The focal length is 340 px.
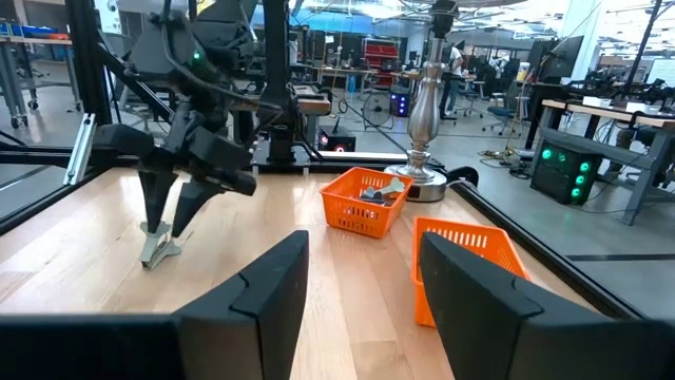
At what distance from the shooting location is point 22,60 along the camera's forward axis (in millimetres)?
3968

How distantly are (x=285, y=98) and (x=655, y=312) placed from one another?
2082mm

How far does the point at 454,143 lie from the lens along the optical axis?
4152 millimetres

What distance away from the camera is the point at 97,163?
68.3cm

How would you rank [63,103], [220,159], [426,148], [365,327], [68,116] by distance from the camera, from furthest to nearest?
1. [63,103]
2. [68,116]
3. [426,148]
4. [220,159]
5. [365,327]

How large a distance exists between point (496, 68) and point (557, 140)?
63.69 inches

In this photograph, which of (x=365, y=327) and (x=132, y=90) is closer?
(x=365, y=327)

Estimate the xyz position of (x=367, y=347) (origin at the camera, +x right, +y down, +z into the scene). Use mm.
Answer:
(29, 141, 305)

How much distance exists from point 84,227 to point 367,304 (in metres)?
0.399

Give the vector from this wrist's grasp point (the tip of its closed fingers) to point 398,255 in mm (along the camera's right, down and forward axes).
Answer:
(73, 69, 347)

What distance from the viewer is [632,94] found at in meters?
2.872

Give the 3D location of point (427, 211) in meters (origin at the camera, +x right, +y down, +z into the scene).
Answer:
(0.162, 0.038, 0.605)

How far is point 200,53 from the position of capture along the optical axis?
0.348 metres

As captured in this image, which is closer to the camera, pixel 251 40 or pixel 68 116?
pixel 251 40

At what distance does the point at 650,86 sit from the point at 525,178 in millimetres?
1207

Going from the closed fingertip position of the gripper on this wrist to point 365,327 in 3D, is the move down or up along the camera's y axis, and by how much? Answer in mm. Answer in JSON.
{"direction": "down", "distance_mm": 114}

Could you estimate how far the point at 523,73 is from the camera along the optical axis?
3.566m

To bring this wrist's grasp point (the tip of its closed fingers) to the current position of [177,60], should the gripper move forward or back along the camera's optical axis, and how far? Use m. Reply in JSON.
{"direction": "forward", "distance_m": 0.228}

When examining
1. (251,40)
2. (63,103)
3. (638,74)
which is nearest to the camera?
(251,40)

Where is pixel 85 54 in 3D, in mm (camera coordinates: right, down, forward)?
(-458, -248, 625)

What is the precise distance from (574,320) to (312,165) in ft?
2.336

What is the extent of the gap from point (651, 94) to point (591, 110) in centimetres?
55.9

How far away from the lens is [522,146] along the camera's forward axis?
3.790 m

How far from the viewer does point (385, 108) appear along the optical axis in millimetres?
4420

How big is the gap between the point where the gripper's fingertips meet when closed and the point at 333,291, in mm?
284

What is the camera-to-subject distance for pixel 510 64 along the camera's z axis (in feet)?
13.372
